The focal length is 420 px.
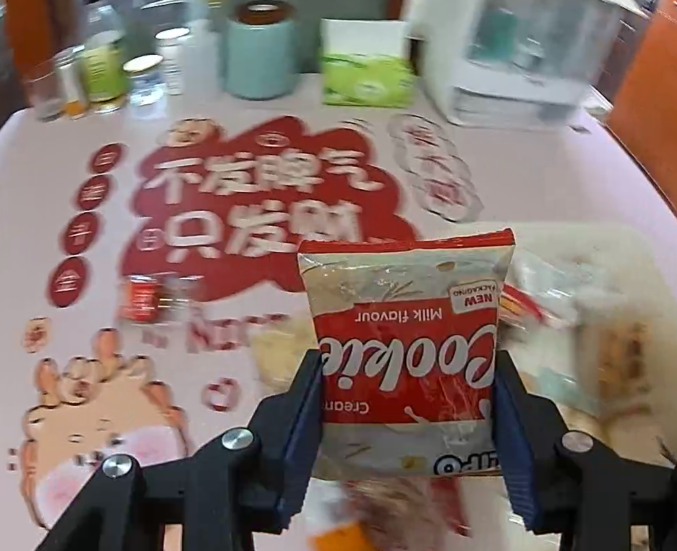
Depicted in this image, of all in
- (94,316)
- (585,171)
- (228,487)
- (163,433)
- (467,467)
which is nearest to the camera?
(228,487)

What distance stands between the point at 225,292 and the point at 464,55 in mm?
412

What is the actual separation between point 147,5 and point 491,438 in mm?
713

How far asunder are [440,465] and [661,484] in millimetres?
55

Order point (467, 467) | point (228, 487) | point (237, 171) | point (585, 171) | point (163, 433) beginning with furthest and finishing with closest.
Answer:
point (585, 171) → point (237, 171) → point (163, 433) → point (467, 467) → point (228, 487)

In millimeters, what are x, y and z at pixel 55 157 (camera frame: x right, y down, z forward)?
(-418, -160, 485)

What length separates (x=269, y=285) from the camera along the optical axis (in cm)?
39.0

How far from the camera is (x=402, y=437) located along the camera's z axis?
0.100 meters

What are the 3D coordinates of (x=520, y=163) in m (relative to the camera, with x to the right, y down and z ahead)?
(0.254, -0.158, 0.533)

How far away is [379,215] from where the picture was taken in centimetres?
45.2

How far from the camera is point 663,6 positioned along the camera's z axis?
124.8 cm

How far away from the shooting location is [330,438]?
0.347ft

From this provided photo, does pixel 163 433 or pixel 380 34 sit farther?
pixel 380 34

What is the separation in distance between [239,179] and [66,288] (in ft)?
0.772

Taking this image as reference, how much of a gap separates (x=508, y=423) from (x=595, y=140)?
0.718m

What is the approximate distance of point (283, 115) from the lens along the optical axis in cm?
55.7

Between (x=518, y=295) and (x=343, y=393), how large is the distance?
0.302 metres

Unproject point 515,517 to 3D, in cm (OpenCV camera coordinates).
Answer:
(13.1, 19.3, 26.5)

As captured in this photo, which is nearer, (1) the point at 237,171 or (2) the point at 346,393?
(2) the point at 346,393

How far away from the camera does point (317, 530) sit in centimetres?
25.0

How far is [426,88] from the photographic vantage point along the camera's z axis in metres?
0.628

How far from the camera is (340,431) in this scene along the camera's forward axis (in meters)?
0.105

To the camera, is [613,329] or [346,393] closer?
[346,393]
